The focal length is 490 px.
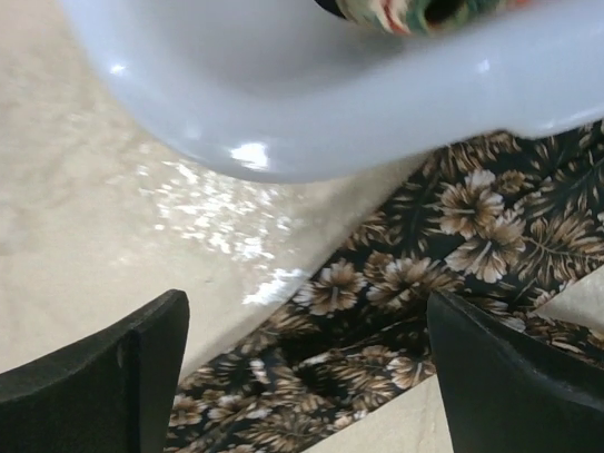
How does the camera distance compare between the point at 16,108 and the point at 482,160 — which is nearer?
the point at 482,160

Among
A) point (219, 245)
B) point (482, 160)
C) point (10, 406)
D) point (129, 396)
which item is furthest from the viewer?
point (219, 245)

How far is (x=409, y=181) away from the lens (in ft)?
0.565

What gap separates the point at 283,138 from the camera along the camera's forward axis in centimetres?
7.9

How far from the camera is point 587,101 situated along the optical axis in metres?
0.067

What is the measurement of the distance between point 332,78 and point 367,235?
10.2 cm

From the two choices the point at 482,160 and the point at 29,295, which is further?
the point at 29,295

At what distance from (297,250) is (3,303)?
0.507 feet

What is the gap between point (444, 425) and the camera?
7.78 inches

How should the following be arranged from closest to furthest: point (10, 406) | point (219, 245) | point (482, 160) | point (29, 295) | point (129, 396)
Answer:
point (10, 406) → point (129, 396) → point (482, 160) → point (219, 245) → point (29, 295)

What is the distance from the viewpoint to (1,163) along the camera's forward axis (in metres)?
0.219

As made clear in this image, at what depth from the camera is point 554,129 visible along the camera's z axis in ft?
0.229

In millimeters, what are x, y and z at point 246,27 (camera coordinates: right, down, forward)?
(-11, -40, 99)

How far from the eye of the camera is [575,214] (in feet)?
0.534

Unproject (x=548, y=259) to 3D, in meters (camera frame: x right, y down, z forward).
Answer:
(0.088, 0.012, 0.169)

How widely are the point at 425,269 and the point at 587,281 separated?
5.8 centimetres

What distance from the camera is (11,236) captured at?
22.8 centimetres

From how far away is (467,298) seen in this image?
17.7 centimetres

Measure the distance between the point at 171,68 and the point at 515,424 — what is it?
0.086 metres

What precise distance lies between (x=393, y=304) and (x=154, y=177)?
0.362ft

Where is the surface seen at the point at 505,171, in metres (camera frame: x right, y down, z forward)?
(0.071, -0.019, 0.166)

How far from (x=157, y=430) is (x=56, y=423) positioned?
0.050 metres
